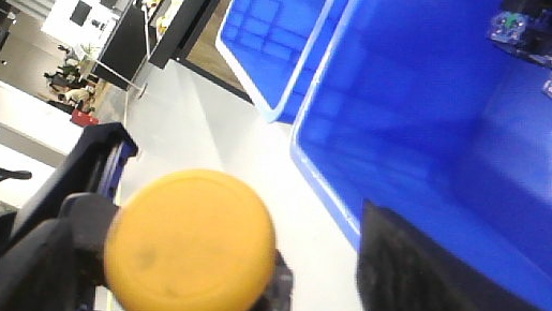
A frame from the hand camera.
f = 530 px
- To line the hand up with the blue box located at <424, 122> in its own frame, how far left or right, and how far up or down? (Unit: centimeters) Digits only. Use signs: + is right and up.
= (19.3, -11.1)
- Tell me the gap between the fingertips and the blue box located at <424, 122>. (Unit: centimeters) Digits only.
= 41.4
